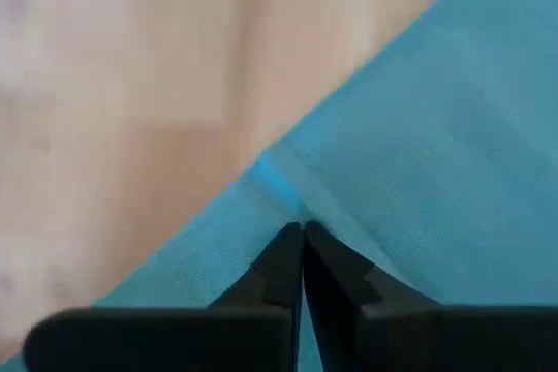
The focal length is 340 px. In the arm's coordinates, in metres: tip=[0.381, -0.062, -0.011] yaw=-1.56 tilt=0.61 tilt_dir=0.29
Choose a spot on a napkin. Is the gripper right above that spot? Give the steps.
Napkin: at (276, 186)
Going straight down, the gripper lands at: (301, 243)
Offset right in the picture ≈ -0.008 m
Offset up in the picture ≈ 0.019 m
Picture right, in the arm's axes = (cos(yaw), sin(yaw)) = (cos(-1.56), sin(-1.56)) = (0.011, -1.000)
Picture up, in the arm's axes = (-sin(yaw), cos(yaw)) = (1.000, 0.011)
Move = offset right · picture right + offset up · picture up = -0.008 · (0.011, -1.000) + 0.019 · (1.000, 0.011) = (0.019, 0.008) m
Target = tip + move = (0.381, -0.062) + (0.019, 0.008) = (0.400, -0.054) m
Length of the move = √(0.019² + 0.008²) = 0.021 m
Lined up (within 0.02 m)? 0.021 ≥ 0.02, so no
